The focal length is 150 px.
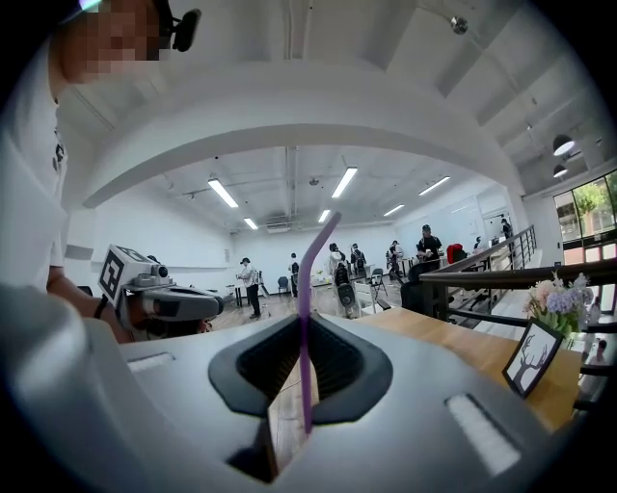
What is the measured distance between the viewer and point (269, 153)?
2610 millimetres

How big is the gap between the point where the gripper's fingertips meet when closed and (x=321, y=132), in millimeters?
1243

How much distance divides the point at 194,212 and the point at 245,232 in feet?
8.031

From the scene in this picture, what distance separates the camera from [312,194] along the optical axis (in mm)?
4832

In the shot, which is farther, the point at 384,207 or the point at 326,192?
the point at 384,207

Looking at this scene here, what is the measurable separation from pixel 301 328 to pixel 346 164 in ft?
12.960

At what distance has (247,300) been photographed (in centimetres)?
529.2

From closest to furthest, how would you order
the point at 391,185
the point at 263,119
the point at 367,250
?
the point at 263,119 < the point at 391,185 < the point at 367,250

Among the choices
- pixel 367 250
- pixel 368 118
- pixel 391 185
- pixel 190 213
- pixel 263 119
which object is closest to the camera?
pixel 263 119

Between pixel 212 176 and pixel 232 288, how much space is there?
4.031 metres

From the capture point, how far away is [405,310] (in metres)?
0.942

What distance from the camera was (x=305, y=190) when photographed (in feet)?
14.724

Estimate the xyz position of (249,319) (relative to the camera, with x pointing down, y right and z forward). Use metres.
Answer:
(1.954, -1.553, 3.424)

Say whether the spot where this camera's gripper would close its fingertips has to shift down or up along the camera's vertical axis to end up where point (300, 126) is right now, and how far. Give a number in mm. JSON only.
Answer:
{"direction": "up", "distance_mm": 901}

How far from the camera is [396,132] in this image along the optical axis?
943 millimetres

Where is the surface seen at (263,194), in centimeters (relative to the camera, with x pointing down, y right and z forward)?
(-152.0, -136.4, 420.3)

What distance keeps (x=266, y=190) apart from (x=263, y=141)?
3.255 metres

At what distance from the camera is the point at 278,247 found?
605.8 centimetres

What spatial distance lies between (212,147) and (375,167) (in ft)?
13.760

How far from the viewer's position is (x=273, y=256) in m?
6.012

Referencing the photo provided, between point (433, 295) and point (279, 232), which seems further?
point (279, 232)

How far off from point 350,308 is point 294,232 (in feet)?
13.173

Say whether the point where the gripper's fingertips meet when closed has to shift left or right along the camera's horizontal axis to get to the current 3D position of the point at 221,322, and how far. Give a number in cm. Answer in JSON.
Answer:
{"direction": "left", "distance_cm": 229.6}

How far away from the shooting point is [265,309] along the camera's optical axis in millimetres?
4232

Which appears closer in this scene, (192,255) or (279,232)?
(192,255)

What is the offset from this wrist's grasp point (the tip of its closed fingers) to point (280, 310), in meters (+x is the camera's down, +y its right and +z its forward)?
(1.911, -0.841, 3.979)

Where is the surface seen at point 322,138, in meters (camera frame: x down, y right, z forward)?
(-0.854, 0.112, 1.010)
